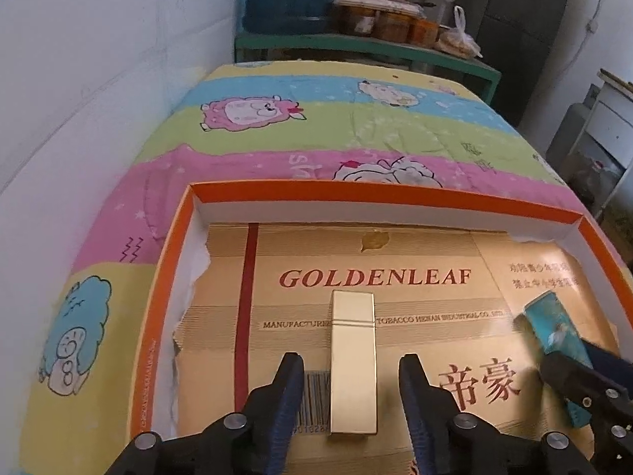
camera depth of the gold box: 11.5 cm
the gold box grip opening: 1.8 cm
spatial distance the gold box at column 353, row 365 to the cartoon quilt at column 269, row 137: 23.1 cm
